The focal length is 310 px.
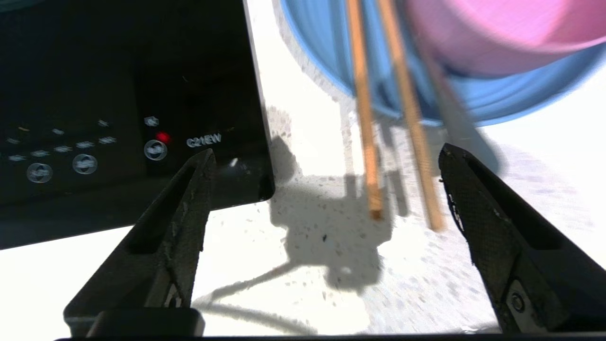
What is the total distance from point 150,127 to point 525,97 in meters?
0.228

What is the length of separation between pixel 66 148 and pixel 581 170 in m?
0.328

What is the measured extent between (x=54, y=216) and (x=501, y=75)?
28.8 centimetres

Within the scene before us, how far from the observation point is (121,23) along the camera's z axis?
8.35 inches

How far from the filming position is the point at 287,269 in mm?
193

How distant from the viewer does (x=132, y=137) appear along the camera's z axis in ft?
0.664

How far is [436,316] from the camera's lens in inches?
7.24

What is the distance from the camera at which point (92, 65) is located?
210mm

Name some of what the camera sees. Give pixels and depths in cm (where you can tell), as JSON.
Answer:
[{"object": "pink bowl", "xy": [493, 32]}, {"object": "light-blue plate", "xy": [496, 102], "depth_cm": 17.8}, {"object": "black cooktop", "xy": [119, 94], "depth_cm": 20.6}, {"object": "slim grey handle", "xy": [454, 123], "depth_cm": 17.7}]

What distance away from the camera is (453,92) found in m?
0.181

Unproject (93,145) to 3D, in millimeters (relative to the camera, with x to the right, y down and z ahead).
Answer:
(-139, -19, 204)

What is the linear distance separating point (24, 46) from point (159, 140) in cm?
12.1

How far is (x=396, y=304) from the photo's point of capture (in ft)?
0.612

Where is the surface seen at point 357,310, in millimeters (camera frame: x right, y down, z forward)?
(34, 83, 188)

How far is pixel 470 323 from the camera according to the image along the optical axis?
0.182 metres
